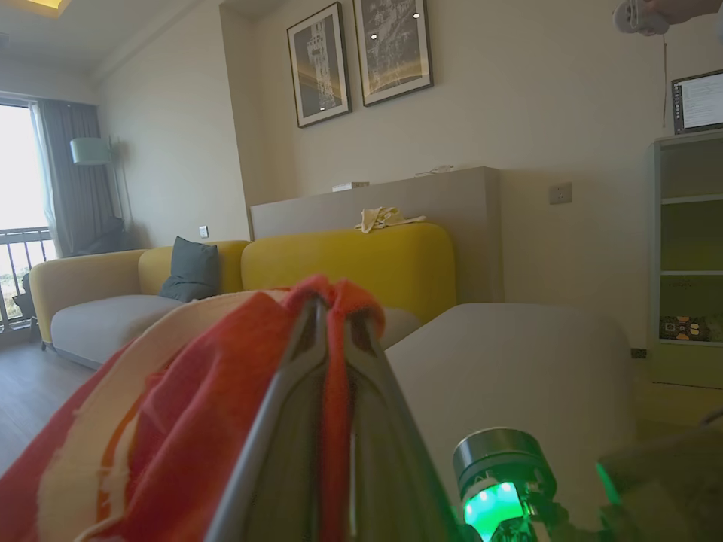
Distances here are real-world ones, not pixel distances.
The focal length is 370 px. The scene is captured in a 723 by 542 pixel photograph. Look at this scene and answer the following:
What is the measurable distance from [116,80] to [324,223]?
2.38 m

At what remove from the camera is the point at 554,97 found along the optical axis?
1.49 meters

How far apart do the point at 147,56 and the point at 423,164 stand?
7.291ft

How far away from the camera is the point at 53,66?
2.67 metres

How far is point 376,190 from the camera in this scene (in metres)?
1.68

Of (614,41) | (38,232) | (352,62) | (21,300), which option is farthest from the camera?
(38,232)

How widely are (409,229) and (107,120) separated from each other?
3.02m

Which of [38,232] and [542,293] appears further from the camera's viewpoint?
[38,232]

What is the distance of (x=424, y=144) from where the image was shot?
1812 millimetres

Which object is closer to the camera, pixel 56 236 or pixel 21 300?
pixel 21 300

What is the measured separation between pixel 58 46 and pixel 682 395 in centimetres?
409.5

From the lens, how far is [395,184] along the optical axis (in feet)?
5.33

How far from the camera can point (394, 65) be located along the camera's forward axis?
1.80 m

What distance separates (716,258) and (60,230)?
12.825 ft

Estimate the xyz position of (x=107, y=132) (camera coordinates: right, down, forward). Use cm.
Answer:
(-217.0, -118.7, 298.1)

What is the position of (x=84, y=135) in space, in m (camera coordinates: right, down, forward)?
(-2.335, -1.147, 2.926)

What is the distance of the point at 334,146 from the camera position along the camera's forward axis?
2.09 m

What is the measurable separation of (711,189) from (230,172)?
2.24 m

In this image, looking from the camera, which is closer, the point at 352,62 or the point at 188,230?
the point at 352,62

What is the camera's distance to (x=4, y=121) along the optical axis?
2602 mm

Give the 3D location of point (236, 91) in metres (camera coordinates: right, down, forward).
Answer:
(-0.757, -1.091, 2.169)

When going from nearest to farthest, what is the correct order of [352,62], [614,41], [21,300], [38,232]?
[614,41] < [352,62] < [21,300] < [38,232]

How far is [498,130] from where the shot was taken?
5.320 ft
